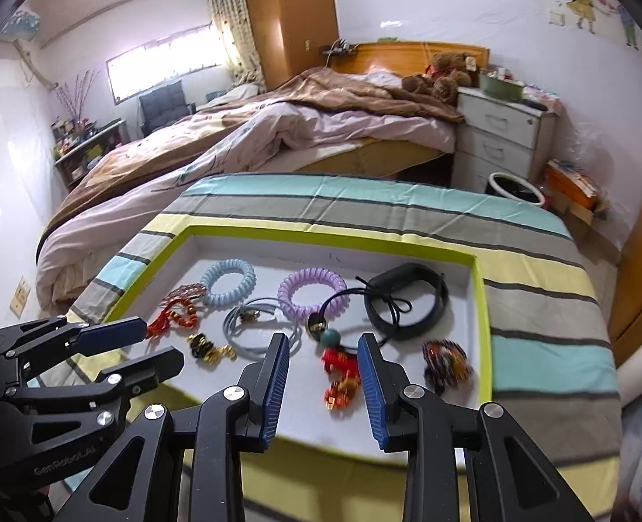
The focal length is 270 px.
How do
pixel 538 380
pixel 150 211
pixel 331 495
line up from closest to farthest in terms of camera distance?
pixel 331 495 → pixel 538 380 → pixel 150 211

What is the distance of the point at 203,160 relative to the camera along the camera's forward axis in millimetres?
629

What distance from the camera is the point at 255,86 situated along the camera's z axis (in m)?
2.225

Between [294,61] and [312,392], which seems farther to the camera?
[294,61]

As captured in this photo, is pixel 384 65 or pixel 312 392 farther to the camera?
pixel 384 65

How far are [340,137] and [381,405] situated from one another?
2.961ft

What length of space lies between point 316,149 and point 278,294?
2.378 feet

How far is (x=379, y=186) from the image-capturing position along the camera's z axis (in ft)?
1.091

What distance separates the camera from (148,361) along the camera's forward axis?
0.114 m

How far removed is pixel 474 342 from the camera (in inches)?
5.83

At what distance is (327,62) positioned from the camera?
1917mm

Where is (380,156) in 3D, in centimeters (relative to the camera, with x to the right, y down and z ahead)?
(22.0, -38.8, 93.0)

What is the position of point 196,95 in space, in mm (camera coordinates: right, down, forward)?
(-1273, -1729, 2177)

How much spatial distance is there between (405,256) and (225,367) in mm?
159

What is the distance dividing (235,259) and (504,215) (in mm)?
308

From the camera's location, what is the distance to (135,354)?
7.12 inches

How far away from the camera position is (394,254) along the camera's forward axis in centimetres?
20.8

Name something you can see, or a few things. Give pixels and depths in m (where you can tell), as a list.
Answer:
- purple coil band (312, 294)
- bin (516, 191)
- blue coil band (229, 283)
- teal-bead tie (330, 337)
- gold-black charm (208, 348): 0.172 m
- black wristband (409, 300): 0.198 m
